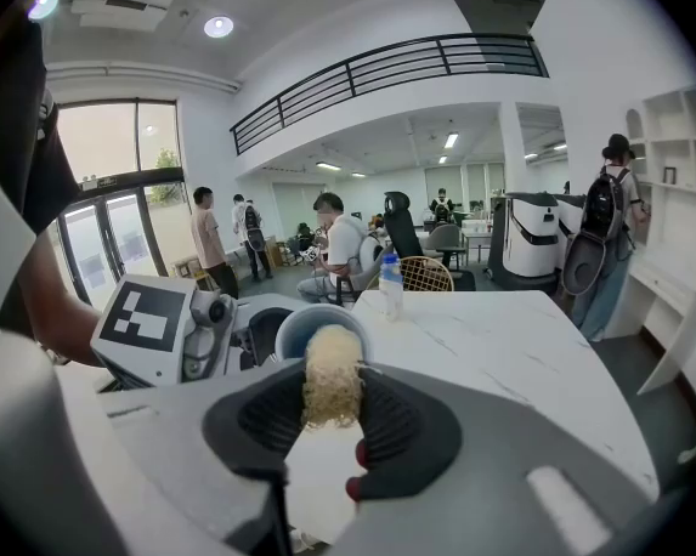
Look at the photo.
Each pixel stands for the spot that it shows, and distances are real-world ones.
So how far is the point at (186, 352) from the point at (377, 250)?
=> 121.0 centimeters.
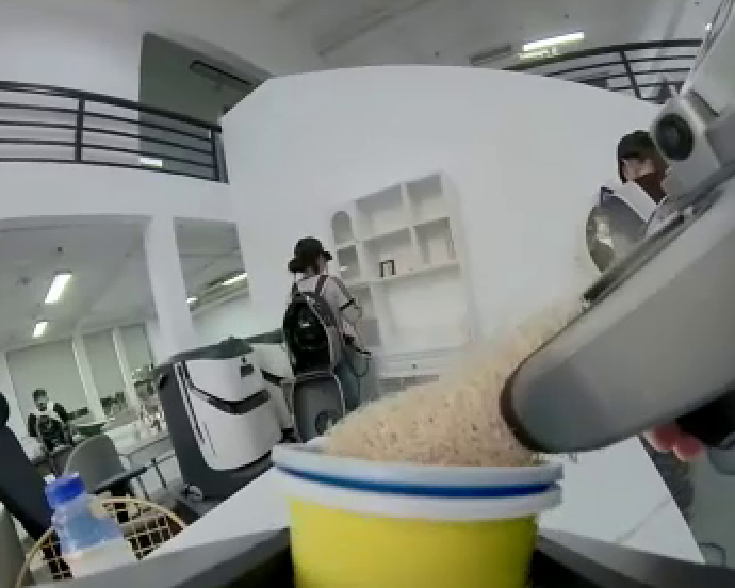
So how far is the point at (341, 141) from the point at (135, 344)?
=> 578.1 centimeters.
